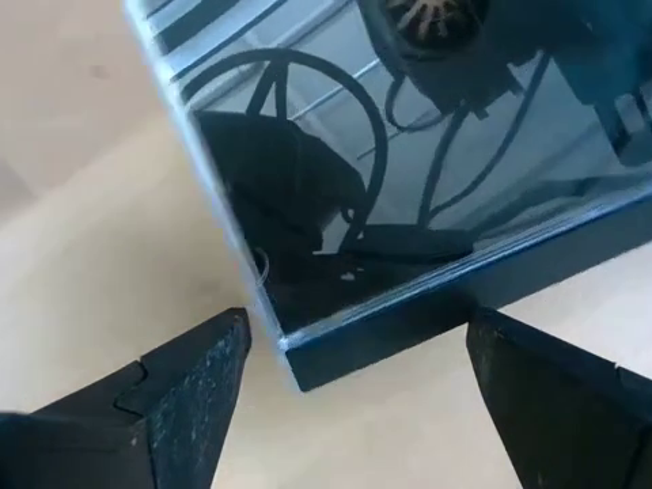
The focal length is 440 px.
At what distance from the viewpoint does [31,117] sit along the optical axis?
91 mm

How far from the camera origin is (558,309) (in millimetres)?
124

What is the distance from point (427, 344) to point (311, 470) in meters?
0.046

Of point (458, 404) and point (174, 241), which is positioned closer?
point (174, 241)

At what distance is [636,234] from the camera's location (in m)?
0.115

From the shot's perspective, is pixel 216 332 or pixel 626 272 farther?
pixel 626 272

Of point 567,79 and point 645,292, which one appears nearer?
point 567,79

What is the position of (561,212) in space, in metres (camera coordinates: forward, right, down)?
(0.111, 0.058, -0.008)

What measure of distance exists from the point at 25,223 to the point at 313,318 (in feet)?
0.229

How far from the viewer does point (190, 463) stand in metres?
0.075

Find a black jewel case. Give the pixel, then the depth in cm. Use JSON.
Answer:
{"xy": [435, 204], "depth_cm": 10.8}

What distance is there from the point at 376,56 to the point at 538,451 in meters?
0.087

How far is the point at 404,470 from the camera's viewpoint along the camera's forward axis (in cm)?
12.2

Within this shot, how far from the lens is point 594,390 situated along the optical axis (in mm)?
65

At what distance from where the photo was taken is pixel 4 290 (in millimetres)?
95

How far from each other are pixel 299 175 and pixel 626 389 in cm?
7.4

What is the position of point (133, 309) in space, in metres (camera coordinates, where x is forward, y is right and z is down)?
(0.101, -0.046, 0.015)

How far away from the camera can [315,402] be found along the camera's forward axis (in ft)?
0.375
